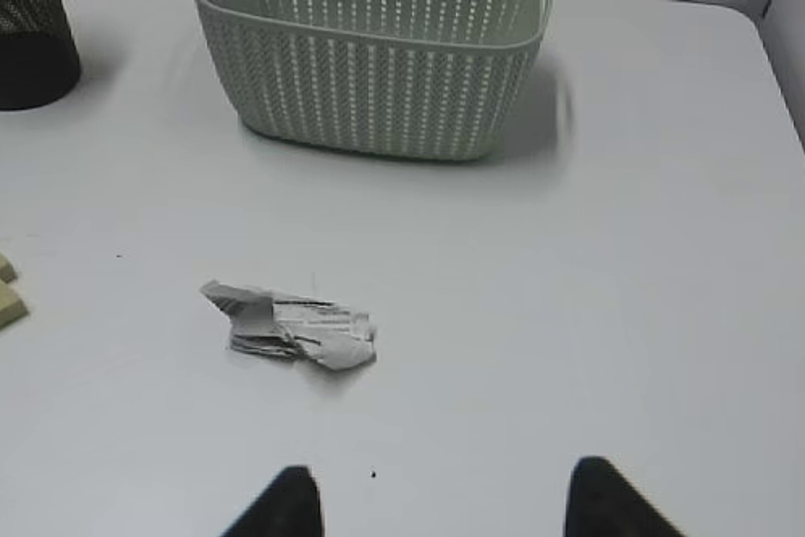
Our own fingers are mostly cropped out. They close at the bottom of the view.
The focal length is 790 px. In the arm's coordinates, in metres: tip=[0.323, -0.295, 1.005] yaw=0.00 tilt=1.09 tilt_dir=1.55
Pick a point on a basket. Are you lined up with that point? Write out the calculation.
Basket: at (374, 73)
Spot straight below the gripper: below the image
Error right in the image ≈ -0.027 m
Error up in the image ≈ 0.345 m
Image right, in the arm's axes = (cos(yaw), sin(yaw)) = (cos(0.00), sin(0.00)) = (1.000, 0.000)
Image up, in the arm's axes = (-sin(yaw), cos(yaw)) = (0.000, 1.000)
Move = error right × image right + error up × image up = -0.027 × (1.000, 0.000) + 0.345 × (0.000, 1.000) = (-0.027, 0.345) m
New position = tip + move = (0.323, -0.295) + (-0.027, 0.345) = (0.296, 0.050) m
Length of the move = √((-0.027)² + 0.345²) = 0.346 m
Lined up (within 0.02 m)? 0.346 ≥ 0.02, so no
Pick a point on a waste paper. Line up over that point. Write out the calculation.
Waste paper: at (291, 324)
Spot straight below the gripper: below the image
Error right in the image ≈ -0.065 m
Error up in the image ≈ 0.213 m
Image right, in the arm's axes = (cos(yaw), sin(yaw)) = (cos(0.00), sin(0.00)) = (1.000, 0.000)
Image up, in the arm's axes = (-sin(yaw), cos(yaw)) = (0.000, 1.000)
Move = error right × image right + error up × image up = -0.065 × (1.000, 0.000) + 0.213 × (0.000, 1.000) = (-0.065, 0.213) m
New position = tip + move = (0.323, -0.295) + (-0.065, 0.213) = (0.258, -0.082) m
Length of the move = √((-0.065)² + 0.213²) = 0.223 m
Already lined up (within 0.02 m)? 0.223 ≥ 0.02, so no
